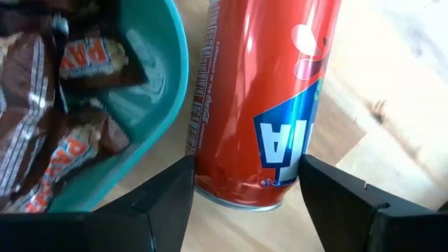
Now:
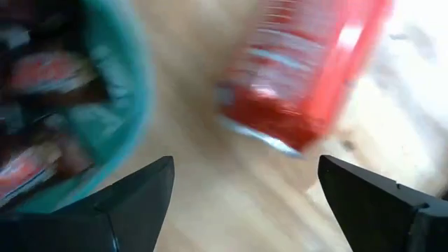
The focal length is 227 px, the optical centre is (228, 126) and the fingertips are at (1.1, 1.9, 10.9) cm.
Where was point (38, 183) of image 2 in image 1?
[88, 159]
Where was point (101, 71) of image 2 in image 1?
[135, 53]
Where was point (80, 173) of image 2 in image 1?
[120, 151]
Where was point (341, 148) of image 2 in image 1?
[372, 119]
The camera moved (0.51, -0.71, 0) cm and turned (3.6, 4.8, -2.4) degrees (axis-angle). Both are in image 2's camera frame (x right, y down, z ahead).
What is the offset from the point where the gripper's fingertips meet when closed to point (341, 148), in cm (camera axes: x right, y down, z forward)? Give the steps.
Same point in image 1: (372, 119)
Lens distortion: small
Corrected for the turn = (372, 119) rotated by (-3.6, -4.8, 2.4) degrees = (347, 139)
Disparity in y = 139 - 148 = -9 px, too small to triangulate
Estimated depth: about 16.9 cm
Right of the camera = (x - centre x) * depth / focal length = (341 - 228) * 16.9 / 227 = 8.4 cm
Down from the camera = (y - centre y) * depth / focal length = (148 - 126) * 16.9 / 227 = 1.6 cm
Offset = (right, down, depth) - fingertips = (8.4, 1.6, 16.9) - (1.1, 1.9, 10.9) = (7.3, -0.3, 6.0) cm
If I closed now, would that point be between the fingertips? no
